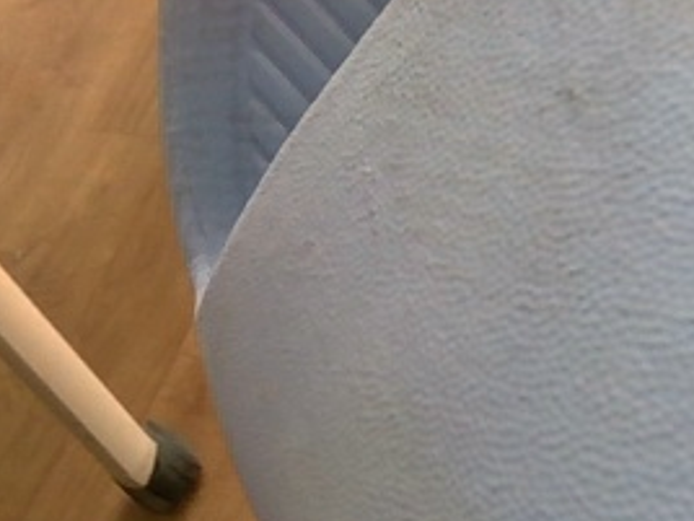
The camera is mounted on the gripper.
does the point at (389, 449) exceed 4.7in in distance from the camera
no
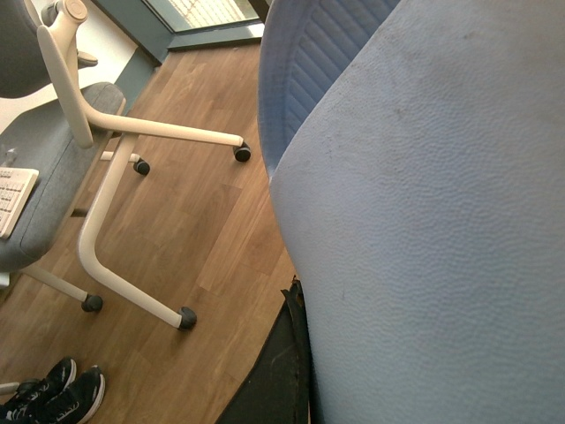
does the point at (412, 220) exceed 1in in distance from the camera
yes
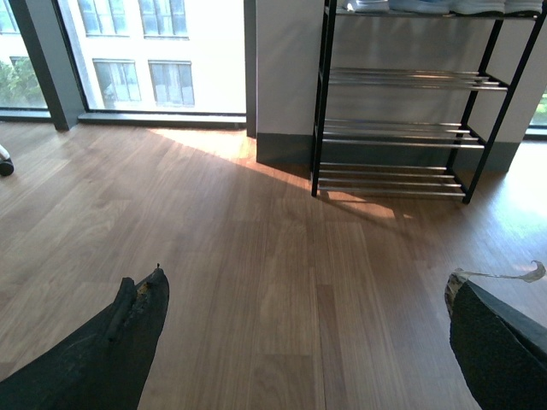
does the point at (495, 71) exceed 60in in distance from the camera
no
